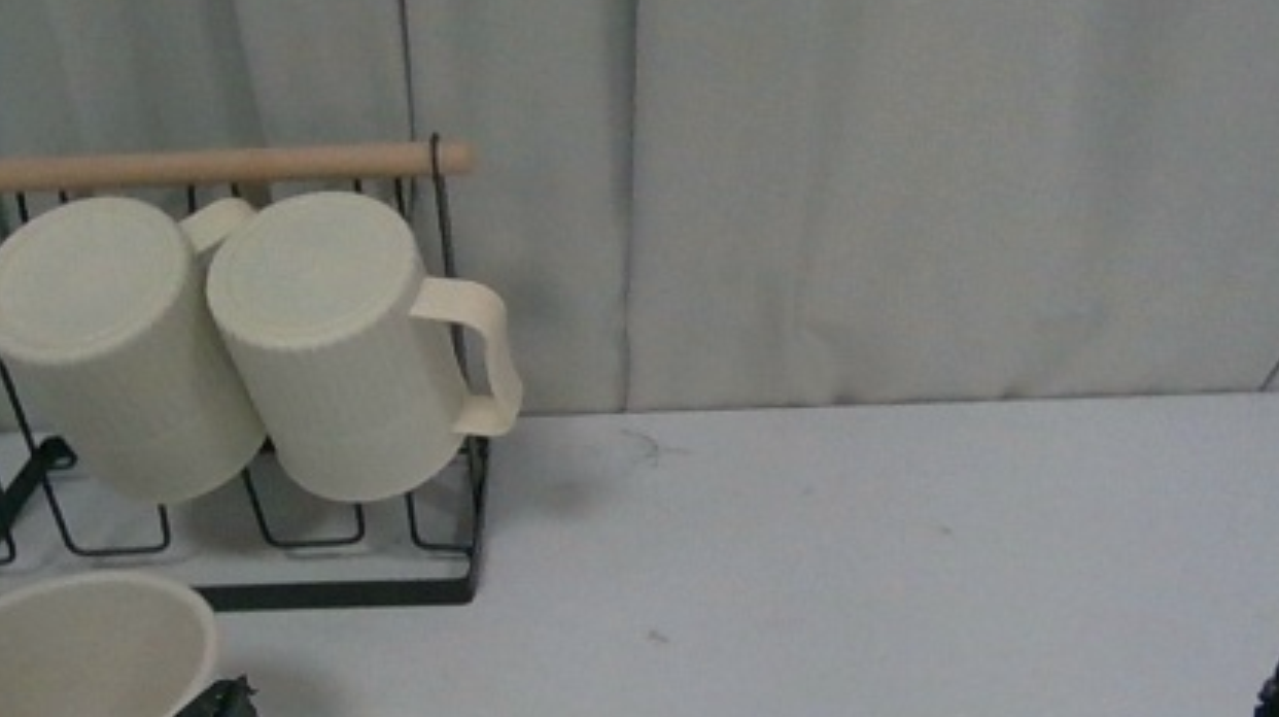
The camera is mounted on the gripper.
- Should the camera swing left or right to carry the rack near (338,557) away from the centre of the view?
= right
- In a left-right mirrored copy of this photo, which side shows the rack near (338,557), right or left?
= right
